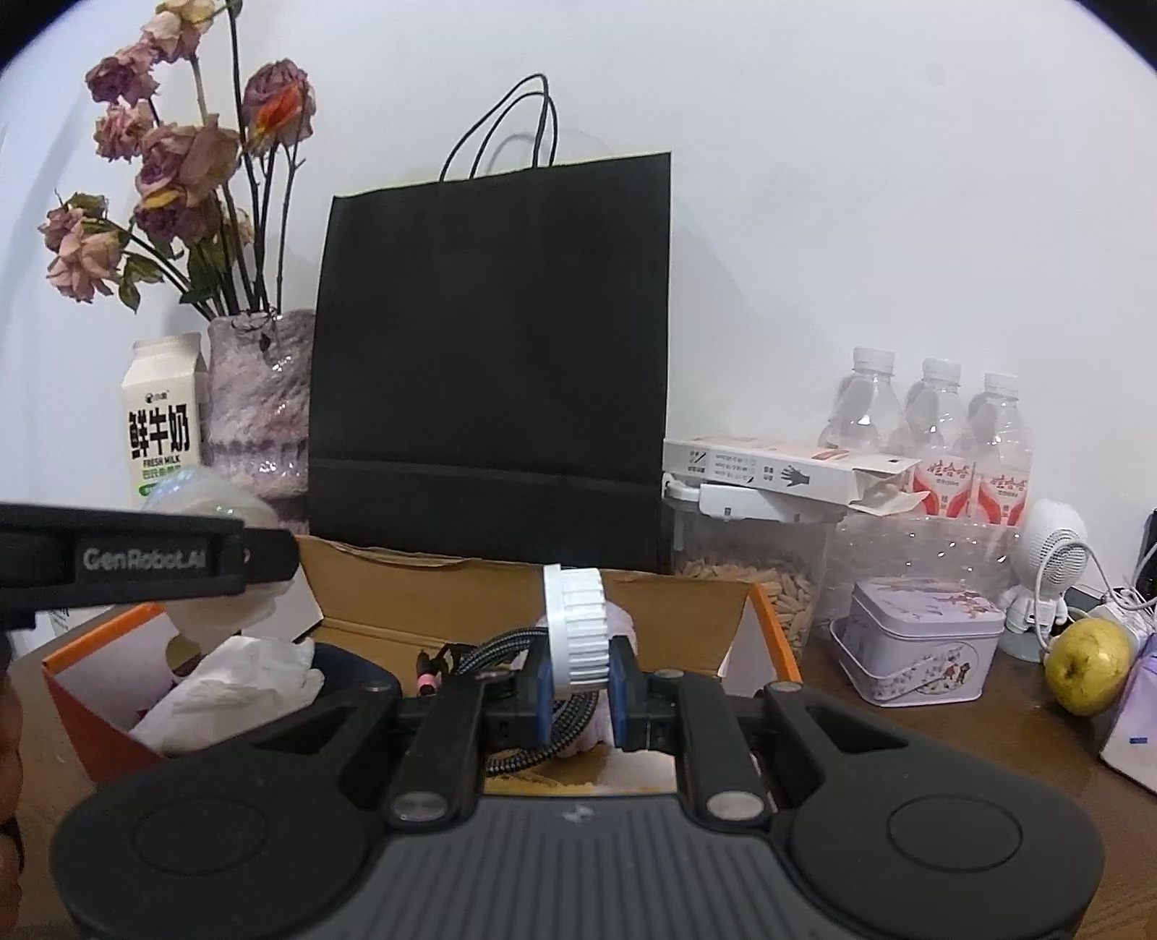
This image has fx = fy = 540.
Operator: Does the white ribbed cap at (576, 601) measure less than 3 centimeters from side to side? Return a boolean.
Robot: true
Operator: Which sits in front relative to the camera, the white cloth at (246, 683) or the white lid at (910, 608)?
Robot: white cloth
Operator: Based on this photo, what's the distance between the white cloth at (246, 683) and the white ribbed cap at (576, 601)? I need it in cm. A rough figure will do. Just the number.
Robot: 17
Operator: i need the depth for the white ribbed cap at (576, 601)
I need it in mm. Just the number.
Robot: 132
